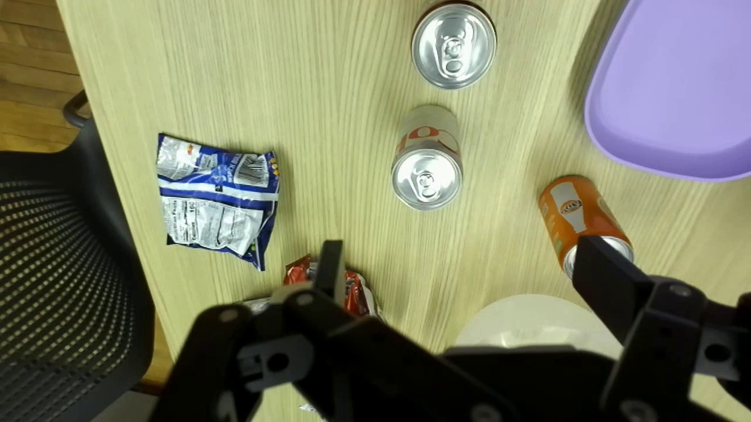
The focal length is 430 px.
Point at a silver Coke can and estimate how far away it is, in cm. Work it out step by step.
Pixel: (426, 169)
Endpoints: (395, 157), (460, 157)
Span in the image = 460 − 395 = 65 px
True span ≈ 4.9 cm
Distance = focal length × true span / span in the image = 430 × 4.9 / 65 = 32.4 cm
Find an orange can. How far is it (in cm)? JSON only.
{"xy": [577, 215], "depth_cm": 36.7}
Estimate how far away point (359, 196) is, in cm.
46.7
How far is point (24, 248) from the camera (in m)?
0.694
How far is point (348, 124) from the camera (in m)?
0.426
